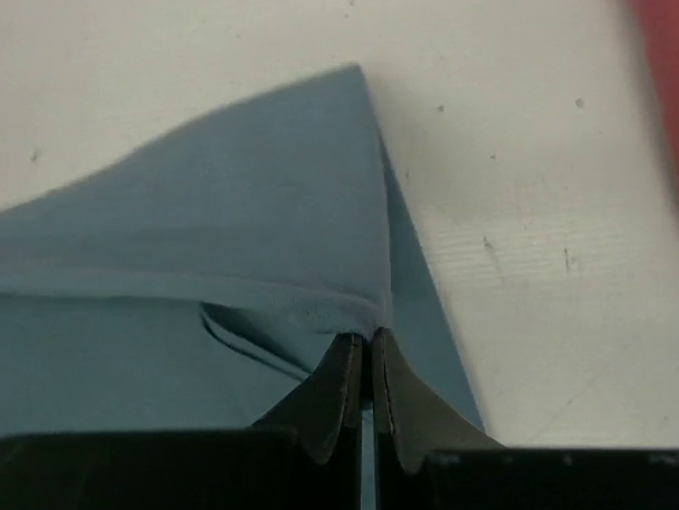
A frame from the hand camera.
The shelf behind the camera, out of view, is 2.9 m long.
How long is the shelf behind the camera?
The shelf behind the camera is 2.9 m long.
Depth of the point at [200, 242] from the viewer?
29cm
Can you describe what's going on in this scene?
A dark gripper is pinching a piece of folded blue-grey fabric. The fabric lies on a pale, scuffed surface, and part of something red shows at the upper right.
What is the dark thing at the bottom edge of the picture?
A robot gripper
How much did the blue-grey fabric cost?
Can't tell from the photo
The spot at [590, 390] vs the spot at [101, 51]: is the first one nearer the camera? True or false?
true
